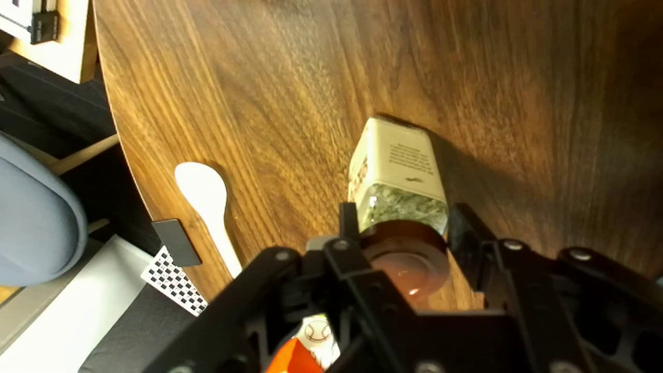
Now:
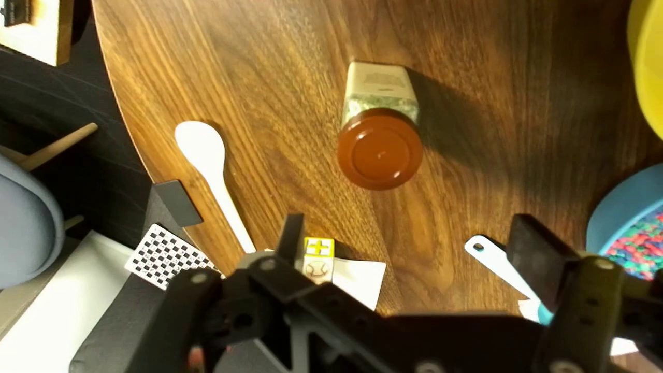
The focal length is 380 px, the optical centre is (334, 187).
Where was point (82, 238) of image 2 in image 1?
[105, 241]
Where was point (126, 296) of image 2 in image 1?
[139, 306]
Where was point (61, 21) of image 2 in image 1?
[87, 40]
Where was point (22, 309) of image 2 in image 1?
[41, 308]
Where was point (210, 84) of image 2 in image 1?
[214, 124]
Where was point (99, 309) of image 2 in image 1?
[114, 314]
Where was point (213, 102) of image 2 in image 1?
[217, 143]
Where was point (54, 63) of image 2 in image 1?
[77, 80]
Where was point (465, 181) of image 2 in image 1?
hidden
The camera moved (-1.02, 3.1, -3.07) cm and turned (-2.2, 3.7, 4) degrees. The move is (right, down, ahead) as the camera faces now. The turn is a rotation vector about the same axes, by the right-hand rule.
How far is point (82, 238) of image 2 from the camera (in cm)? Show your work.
In image 1: (105, 241)
Lens distortion: small
Corrected for the turn = (105, 241) rotated by (2.2, -3.7, -4) degrees = (76, 245)
Shift in y = 245 - 238 = 7 px, too small to triangulate
Depth ≈ 184.0 cm
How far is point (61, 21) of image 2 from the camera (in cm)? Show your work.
In image 1: (87, 40)
Lens distortion: small
Corrected for the turn = (87, 40) rotated by (2.2, -3.7, -4) degrees = (35, 35)
Shift in x = 35 - 61 = -26 px
Pixels from centre = 35 - 334 = -299 px
Depth = (focal length × move right - pixels from centre × move ahead) / shift = (380 × (-1.02) - (-299) × (-3.07)) / (-26) = (-387.6 - 917.93) / (-26) = -1305.53 / (-26) = 50.2 cm
